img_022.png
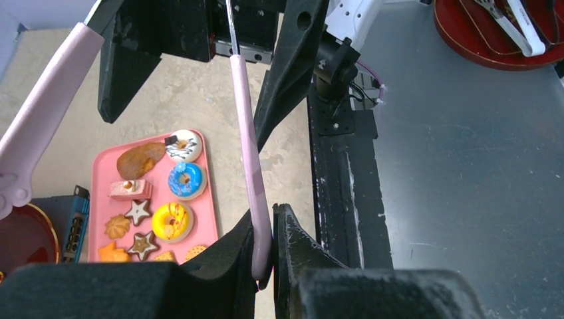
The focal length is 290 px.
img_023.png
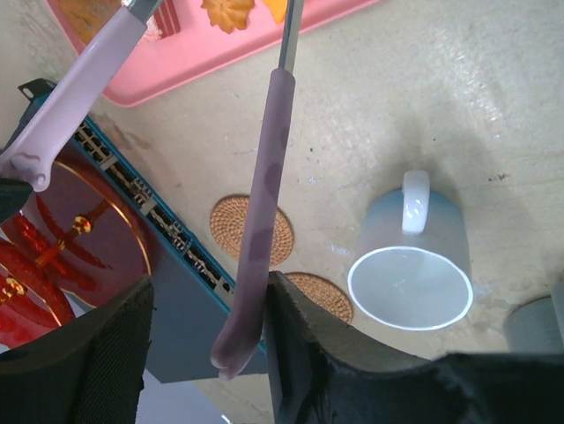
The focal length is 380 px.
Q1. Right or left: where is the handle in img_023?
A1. right

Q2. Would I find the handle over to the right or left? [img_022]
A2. left

